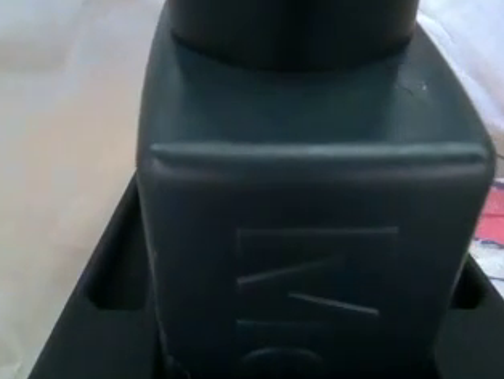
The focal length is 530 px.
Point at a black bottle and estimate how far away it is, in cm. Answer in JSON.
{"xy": [318, 151], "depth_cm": 5.3}
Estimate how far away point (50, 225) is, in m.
0.16
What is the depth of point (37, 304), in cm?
14.8
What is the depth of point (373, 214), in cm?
5.5
